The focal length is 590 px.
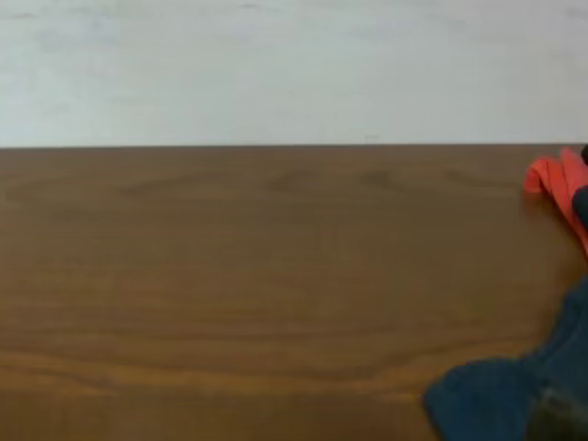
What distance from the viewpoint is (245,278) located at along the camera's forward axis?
1.342ft

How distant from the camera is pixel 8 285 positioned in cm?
39.2

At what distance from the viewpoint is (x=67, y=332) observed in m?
0.35

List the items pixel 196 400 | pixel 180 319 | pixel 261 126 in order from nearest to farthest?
pixel 196 400 < pixel 180 319 < pixel 261 126

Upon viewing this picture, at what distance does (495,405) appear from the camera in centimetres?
30.0

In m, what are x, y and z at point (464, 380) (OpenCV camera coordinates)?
(0.088, 0.083, 0.313)

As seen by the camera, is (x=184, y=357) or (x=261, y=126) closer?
(x=184, y=357)

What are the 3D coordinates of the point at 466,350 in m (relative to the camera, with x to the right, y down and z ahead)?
(0.100, 0.076, 0.354)

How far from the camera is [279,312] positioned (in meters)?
0.38

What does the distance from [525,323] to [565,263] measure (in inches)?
3.17

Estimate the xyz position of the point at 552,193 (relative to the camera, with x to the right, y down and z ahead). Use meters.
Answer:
(0.207, -0.022, 0.494)

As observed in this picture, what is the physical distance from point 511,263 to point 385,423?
0.18m

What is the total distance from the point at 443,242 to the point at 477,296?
6.6 cm

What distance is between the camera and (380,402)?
0.32m

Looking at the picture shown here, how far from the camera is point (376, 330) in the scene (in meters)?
0.37

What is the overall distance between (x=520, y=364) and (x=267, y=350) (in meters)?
0.14

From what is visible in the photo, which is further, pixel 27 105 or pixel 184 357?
pixel 27 105

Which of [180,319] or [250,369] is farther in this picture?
[180,319]

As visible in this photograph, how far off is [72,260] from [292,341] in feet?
0.59

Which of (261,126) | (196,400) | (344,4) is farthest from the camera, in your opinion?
(261,126)

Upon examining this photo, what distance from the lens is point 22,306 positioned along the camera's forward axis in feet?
1.22

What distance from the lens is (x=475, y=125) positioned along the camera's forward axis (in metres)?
0.60

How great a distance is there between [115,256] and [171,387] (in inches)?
5.63
